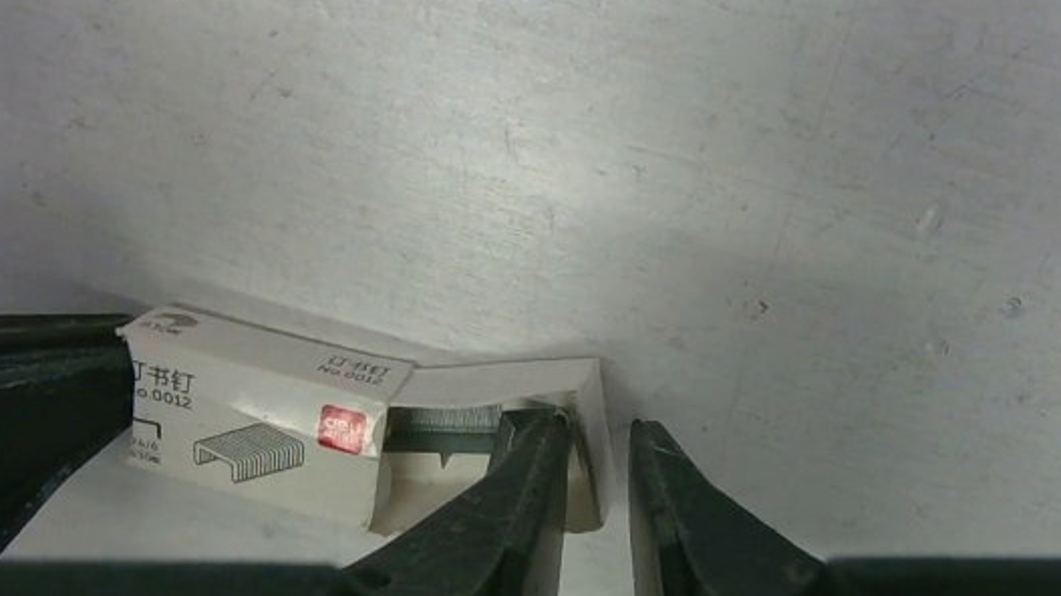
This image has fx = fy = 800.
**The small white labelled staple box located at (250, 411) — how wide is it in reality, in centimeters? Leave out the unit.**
3.2

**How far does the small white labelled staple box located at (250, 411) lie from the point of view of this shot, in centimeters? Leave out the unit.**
14.6

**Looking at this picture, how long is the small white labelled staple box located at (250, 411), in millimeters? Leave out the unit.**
49

